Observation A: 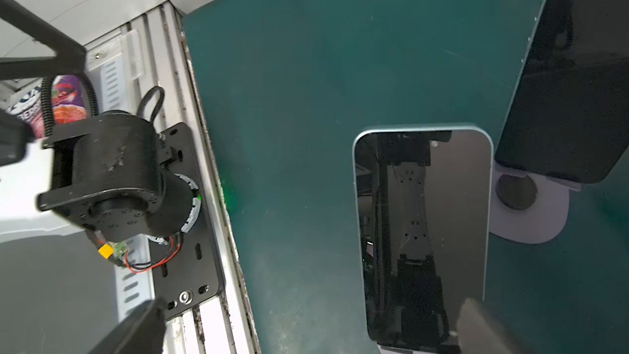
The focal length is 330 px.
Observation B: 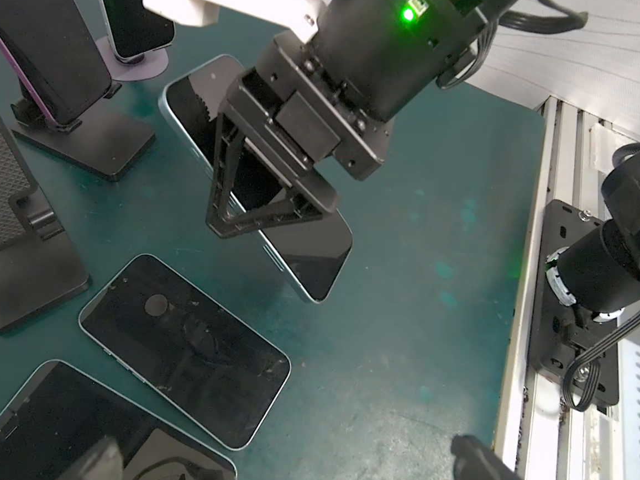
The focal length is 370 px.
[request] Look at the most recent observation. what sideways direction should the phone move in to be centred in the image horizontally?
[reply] right
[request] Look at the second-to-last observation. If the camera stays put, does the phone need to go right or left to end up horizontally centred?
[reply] left
